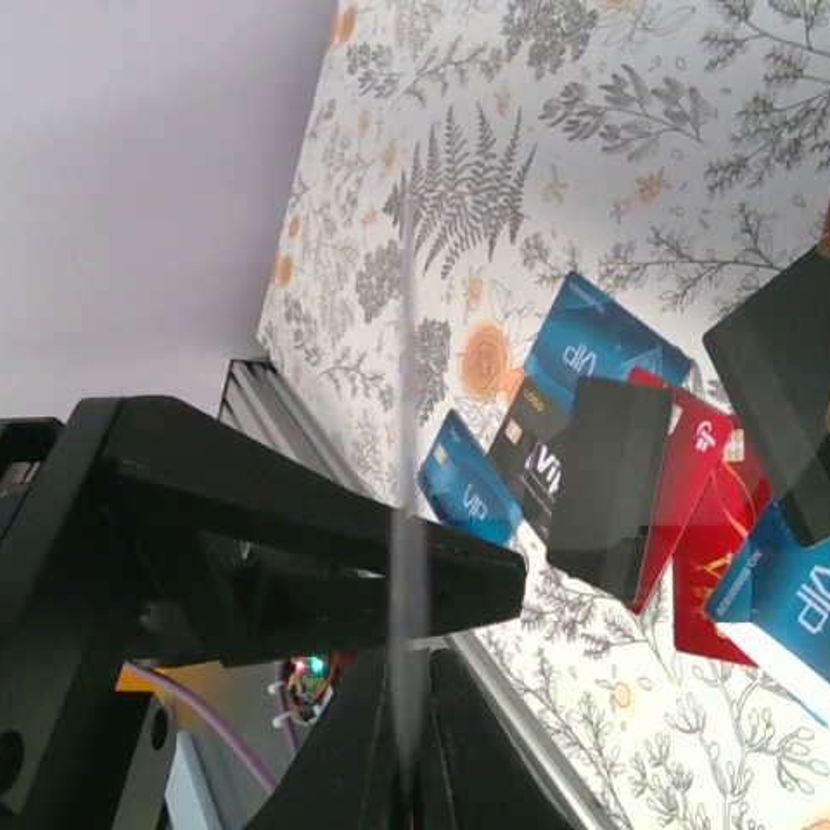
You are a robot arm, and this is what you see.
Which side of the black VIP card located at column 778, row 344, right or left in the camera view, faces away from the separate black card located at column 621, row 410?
Right.
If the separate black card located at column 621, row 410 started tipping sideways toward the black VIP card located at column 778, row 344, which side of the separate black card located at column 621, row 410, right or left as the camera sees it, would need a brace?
Right.
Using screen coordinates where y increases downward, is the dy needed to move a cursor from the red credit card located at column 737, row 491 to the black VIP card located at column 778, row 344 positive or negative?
Negative.
